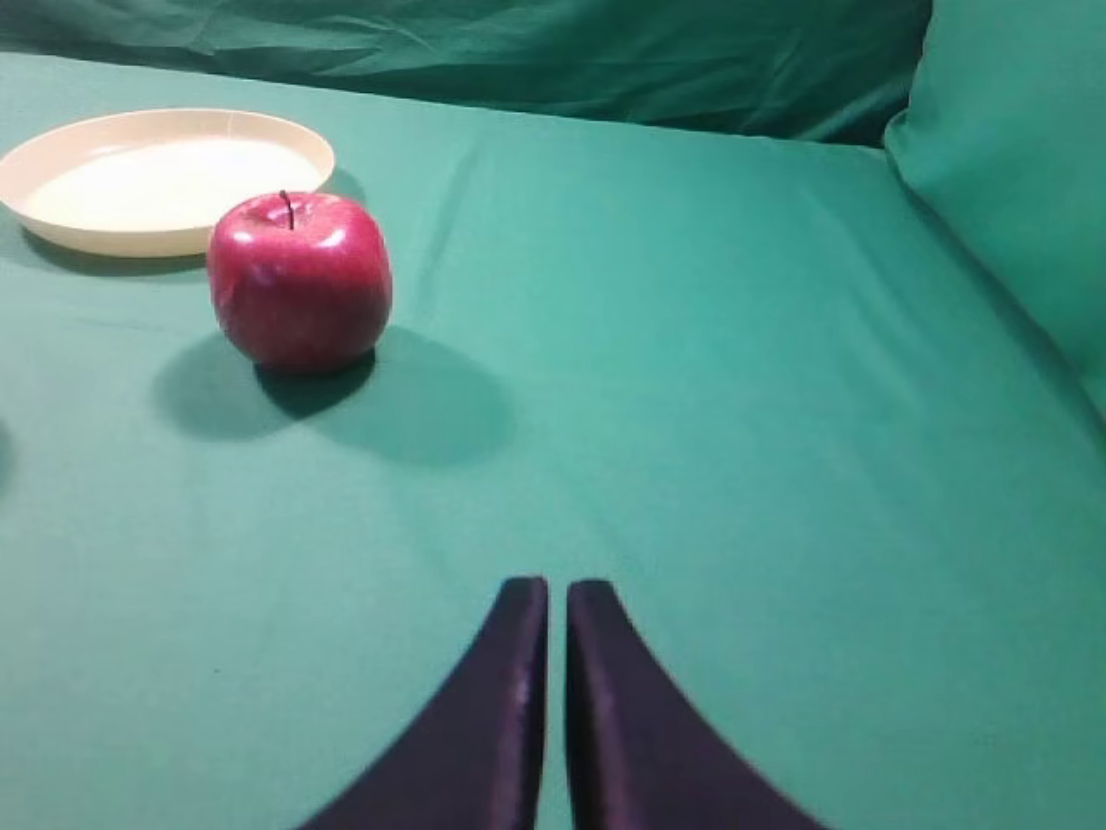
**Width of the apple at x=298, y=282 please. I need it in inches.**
approx. 2.8 in

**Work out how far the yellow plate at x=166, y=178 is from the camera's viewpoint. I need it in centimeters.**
approx. 53.1 cm

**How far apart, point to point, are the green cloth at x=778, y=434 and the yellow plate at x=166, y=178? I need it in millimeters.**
approx. 402 mm

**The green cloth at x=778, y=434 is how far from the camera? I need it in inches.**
approx. 14.6 in

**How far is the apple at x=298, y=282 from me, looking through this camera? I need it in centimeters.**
approx. 34.0 cm

